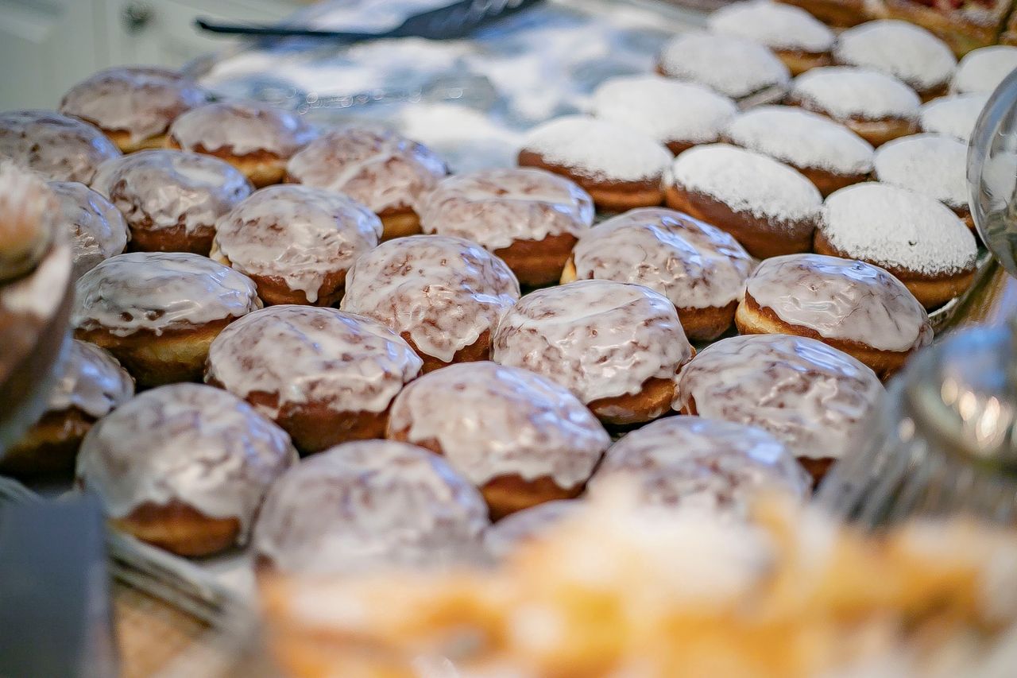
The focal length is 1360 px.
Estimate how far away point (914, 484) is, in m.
0.464
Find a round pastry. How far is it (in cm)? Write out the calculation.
Position in the image: (369, 513)
Opposite edges: (254, 528), (482, 503)
Size in pixels = sqrt((482 - 254)**2 + (528 - 503)**2) = 229 px
True size ~ 8.8 cm
Depth = focal length * true size / size in pixels = 1360 * 8.8 / 229 = 52.3 cm
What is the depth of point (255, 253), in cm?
72.8
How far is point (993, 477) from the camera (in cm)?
45.3
